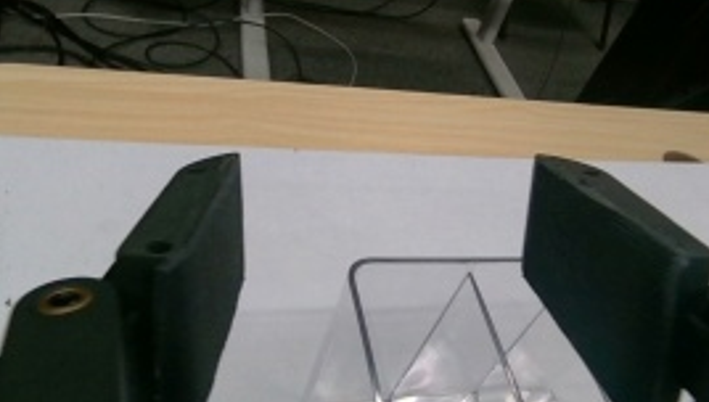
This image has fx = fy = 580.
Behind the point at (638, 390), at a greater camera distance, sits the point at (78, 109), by 283 mm.
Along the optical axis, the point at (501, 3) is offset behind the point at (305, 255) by 1432 mm.
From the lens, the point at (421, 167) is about 375 mm away.
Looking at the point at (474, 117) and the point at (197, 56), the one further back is the point at (197, 56).
